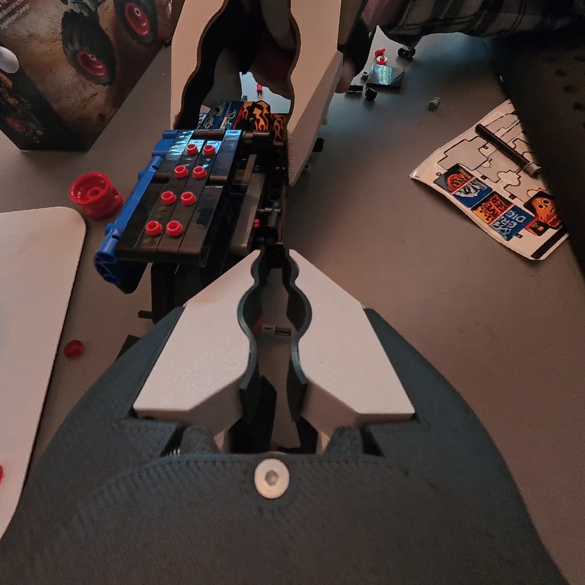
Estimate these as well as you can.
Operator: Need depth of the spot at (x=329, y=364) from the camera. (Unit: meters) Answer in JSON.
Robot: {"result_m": 0.076}
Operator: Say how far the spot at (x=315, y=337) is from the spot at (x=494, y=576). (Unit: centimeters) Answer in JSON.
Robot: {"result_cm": 5.4}
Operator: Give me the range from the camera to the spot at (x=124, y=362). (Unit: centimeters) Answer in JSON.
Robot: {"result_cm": 7.3}
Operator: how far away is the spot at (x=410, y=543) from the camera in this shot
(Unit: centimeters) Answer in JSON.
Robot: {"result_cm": 4.5}
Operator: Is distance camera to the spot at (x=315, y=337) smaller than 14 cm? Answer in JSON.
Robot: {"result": true}
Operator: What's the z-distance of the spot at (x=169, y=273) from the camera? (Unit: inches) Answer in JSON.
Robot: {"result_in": 4.8}
